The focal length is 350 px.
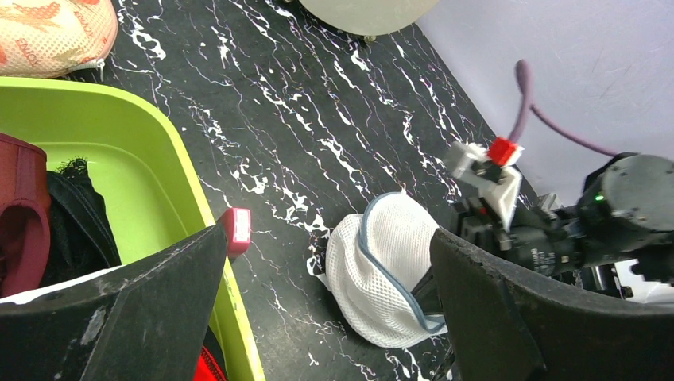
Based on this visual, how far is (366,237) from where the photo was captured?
1.198 feet

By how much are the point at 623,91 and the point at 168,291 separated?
0.757 meters

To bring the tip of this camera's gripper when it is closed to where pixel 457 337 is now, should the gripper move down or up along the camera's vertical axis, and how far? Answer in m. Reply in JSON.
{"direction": "down", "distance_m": 0.031}

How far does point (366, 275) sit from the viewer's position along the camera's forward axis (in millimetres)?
345

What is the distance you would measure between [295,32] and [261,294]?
1.263ft

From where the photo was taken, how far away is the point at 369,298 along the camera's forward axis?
339mm

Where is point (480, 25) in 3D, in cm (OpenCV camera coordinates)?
(29.8, -33.6, 67.9)

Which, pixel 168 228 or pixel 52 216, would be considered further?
pixel 168 228

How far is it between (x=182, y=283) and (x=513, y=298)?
95 millimetres

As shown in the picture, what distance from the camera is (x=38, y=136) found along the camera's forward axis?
277 millimetres

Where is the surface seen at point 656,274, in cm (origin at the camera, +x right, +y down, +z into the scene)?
(26.8, 6.6, 27.9)

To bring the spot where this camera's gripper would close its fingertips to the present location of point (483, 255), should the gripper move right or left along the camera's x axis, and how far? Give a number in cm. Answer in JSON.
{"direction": "right", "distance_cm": 5.0}

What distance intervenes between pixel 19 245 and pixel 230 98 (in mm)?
268

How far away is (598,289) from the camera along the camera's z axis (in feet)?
1.474

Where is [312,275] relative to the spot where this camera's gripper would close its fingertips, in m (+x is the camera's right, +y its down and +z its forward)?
(-0.019, 0.073, 0.240)

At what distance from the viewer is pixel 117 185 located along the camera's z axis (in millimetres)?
312

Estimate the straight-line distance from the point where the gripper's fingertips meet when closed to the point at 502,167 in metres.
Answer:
0.186

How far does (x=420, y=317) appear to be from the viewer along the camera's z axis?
332 mm

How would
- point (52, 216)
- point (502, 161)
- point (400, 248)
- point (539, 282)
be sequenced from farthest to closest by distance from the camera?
point (400, 248), point (502, 161), point (52, 216), point (539, 282)

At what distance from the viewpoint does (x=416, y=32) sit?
2.299ft

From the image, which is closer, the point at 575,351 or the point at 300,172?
the point at 575,351

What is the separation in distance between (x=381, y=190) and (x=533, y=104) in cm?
41.7

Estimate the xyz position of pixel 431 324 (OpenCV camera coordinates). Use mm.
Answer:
(100, 130, 341)

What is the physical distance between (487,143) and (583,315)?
699 millimetres

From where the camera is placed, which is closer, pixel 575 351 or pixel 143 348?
pixel 575 351

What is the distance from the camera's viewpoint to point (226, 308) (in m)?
0.265

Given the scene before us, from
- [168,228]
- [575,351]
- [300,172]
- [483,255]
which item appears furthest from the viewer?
[300,172]
